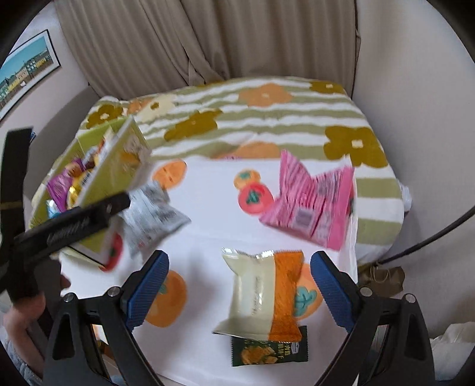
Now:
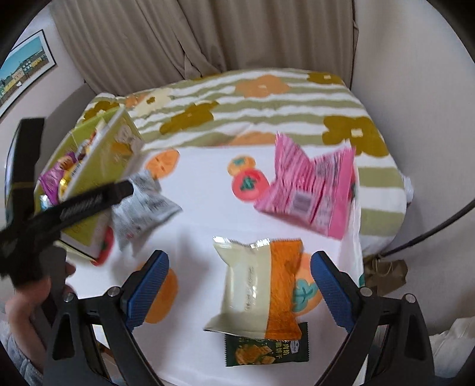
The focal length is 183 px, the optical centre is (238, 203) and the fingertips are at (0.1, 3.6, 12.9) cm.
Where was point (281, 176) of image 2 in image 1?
[285, 193]
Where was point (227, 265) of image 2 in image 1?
[236, 274]
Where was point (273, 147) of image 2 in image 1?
[277, 162]
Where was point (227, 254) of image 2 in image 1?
[235, 264]
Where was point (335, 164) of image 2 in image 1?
[335, 183]
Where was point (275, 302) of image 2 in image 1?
[279, 307]
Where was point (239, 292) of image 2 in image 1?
[246, 298]
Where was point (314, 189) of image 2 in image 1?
[315, 206]
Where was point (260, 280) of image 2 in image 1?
[265, 288]
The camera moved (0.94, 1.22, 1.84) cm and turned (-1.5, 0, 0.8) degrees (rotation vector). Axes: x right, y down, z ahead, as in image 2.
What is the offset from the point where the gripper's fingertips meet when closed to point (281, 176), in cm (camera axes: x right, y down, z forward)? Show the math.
Match in image 1: (285, 193)
Lens distortion: small
With the camera's turn undone = (285, 193) rotated by (1.5, 0, -0.8) degrees = (285, 188)
Disparity in y = 188 - 176 = 12 px
Pixels from centre = 188 - 203 = -15 px
Depth = (focal length * move down - pixels from centre * move ahead) / disparity = (183 * 1.22 - (-15) * 1.84) / 12 = (223.26 - (-27.6)) / 12 = 250.86 / 12 = 20.9 cm
Right of the camera ≈ 5.1 cm
Down from the camera ≈ -3.1 cm
From the fingertips = (right, down, depth) - fingertips = (5.1, -3.1, 20.9) - (0.1, 3.6, 12.9) = (5.0, -6.7, 8.0) cm
If I closed now, would that point be between the fingertips? no
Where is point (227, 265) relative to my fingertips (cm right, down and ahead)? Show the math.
Match in image 1: (236, 274)
Lens distortion: small
With the camera's turn undone = (236, 274) rotated by (1.5, 0, -0.8) degrees = (237, 269)
Disparity in x = 237 - 227 = 10 px
Pixels from centre = 237 - 238 = -1 px
Depth = (focal length * move right - pixels from centre * move ahead) / disparity = (183 * 0.94 - (-1) * 1.84) / 10 = (172.02 - (-1.84)) / 10 = 173.86 / 10 = 17.4 cm
Right of the camera ≈ -1.0 cm
Down from the camera ≈ 6.1 cm
From the fingertips = (right, down, depth) - fingertips = (-1.0, 6.1, 17.4) - (0.1, 3.6, 12.9) = (-1.1, 2.5, 4.5) cm
If I closed now, would that point be between the fingertips? no
